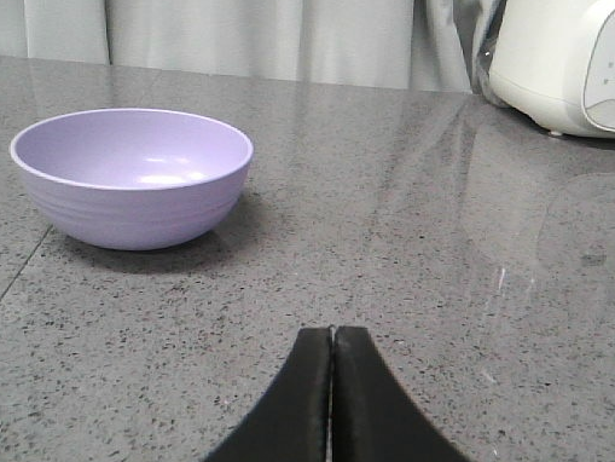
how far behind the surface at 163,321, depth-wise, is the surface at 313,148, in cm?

Approx. 24.8 centimetres.

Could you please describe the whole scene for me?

A light purple bowl sits on the left side of a speckled grey surface that looks like a stone countertop. In the upper right there is a rounded, glossy white object that is only partly in view, and a pale, vertically grooved backdrop runs along the back. A dark, pointed shape, probably part of the gripper, reaches in from the bottom edge.

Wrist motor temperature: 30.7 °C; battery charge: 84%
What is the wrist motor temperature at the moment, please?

30.7 °C

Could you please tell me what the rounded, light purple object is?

A bowl.

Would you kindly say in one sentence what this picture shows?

The picture shows a light purple bowl on a speckled grey surface, with part of a rounded white object in the background and a dark pointed shape at the bottom edge.

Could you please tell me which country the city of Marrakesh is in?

Morocco.

